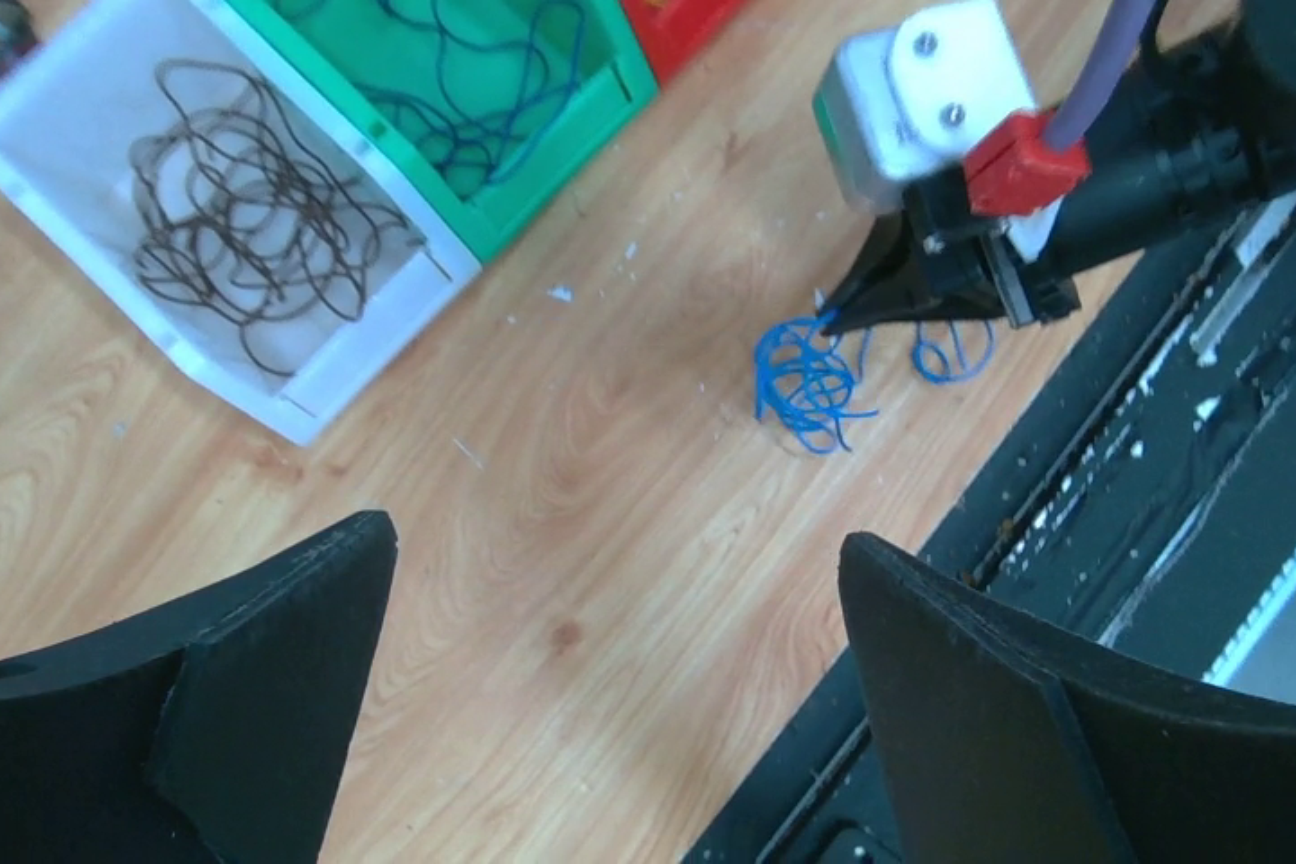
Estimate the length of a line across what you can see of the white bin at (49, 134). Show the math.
True size ≈ 11.8 cm
Opposite edges: (115, 302), (319, 96)
Apparent size = √((319 − 115)² + (302 − 96)²) = 290 px
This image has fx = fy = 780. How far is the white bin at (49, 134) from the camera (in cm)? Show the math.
Depth = focal length × true size ÷ apparent size = 780 × 11.8 ÷ 290 = 31.7 cm
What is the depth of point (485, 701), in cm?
38.8
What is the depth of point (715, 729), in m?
0.391
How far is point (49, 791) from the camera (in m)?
0.061
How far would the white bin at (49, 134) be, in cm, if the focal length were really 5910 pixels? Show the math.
Depth = focal length × true size ÷ apparent size = 5910 × 11.8 ÷ 290 = 240.5 cm
